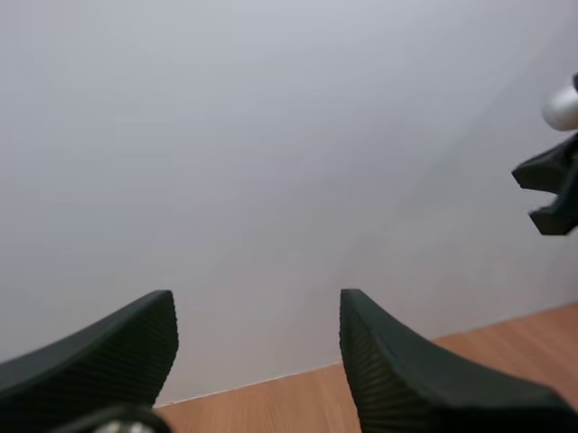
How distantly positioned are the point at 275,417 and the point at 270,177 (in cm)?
35.4

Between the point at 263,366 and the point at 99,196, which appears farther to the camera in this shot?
the point at 263,366

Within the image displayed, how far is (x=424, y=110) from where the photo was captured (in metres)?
0.485

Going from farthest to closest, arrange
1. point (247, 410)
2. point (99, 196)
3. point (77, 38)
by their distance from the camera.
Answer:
point (247, 410)
point (99, 196)
point (77, 38)

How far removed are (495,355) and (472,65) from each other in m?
0.440

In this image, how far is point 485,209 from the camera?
54.8 cm

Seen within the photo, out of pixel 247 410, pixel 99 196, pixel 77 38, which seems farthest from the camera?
pixel 247 410

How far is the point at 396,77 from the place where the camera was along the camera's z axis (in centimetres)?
46.4

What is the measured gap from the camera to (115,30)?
15.64 inches

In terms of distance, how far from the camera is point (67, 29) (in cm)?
39.0

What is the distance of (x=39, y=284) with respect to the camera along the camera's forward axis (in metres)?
0.479

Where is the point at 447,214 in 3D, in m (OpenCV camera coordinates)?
(0.234, -0.002, 0.540)

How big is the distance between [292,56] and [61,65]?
10.56 inches

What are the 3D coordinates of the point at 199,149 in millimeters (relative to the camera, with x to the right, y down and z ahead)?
(-124, -86, 453)

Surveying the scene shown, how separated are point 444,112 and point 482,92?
6.1cm

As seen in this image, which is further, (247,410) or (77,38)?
(247,410)

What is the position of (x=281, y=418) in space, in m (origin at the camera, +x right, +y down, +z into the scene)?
(-0.021, 0.300, 0.516)

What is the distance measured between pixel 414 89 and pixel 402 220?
7.39 inches

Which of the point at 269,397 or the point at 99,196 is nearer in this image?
the point at 99,196

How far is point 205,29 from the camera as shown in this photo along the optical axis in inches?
16.18

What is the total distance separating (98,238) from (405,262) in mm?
448

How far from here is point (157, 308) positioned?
102 millimetres

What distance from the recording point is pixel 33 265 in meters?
0.469
